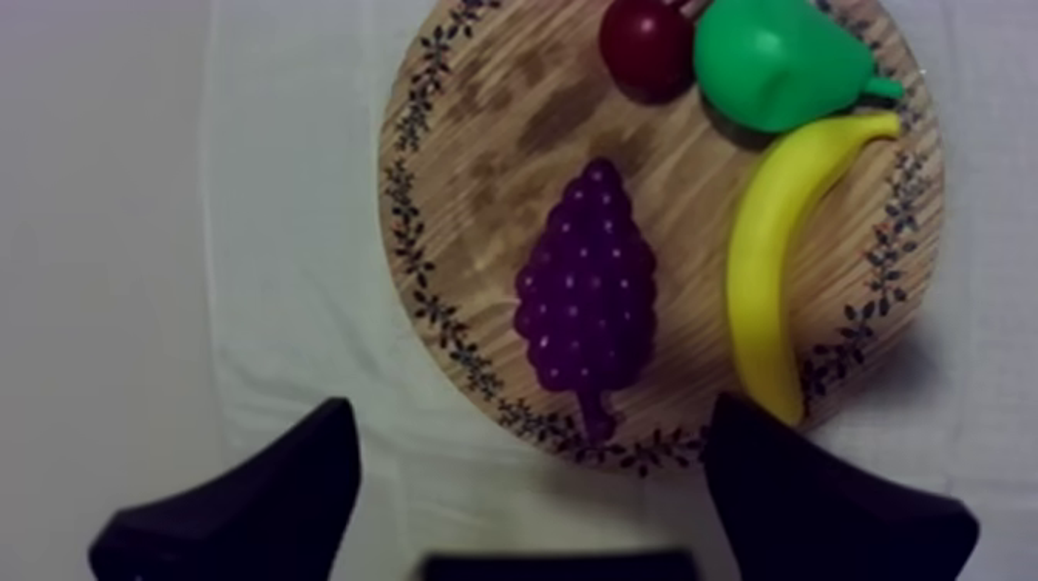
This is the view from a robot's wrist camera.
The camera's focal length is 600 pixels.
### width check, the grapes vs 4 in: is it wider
nope

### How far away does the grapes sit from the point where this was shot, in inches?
11.2 in

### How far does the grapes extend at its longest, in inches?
5.3 in

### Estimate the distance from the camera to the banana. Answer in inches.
10.0 in

